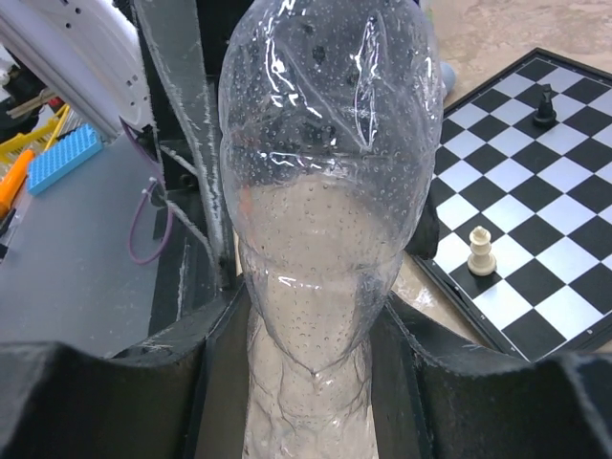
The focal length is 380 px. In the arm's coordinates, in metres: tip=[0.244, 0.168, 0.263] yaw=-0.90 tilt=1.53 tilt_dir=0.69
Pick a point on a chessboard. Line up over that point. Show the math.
Chessboard: pixel (517, 179)
Going straight down, the gripper lands at: (410, 409)
Gap right in the image ≈ 0.148 m
Gap up in the image ≈ 0.214 m
Image right, in the arm's axes = (cos(yaw), sin(yaw)) = (cos(-0.90), sin(-0.90)) = (0.622, -0.783)
Image up, in the arm's axes = (-sin(yaw), cos(yaw)) = (0.783, 0.622)
Move = gap right × image right + gap up × image up = 0.148 × (0.622, -0.783) + 0.214 × (0.783, 0.622) = (0.260, 0.017) m
New position = tip + move = (0.244, 0.168) + (0.260, 0.017) = (0.504, 0.185) m
Distance to move = √(0.260² + 0.017²) = 0.261 m
Lined up before the move (within 0.02 m)? 0.261 ≥ 0.02, so no
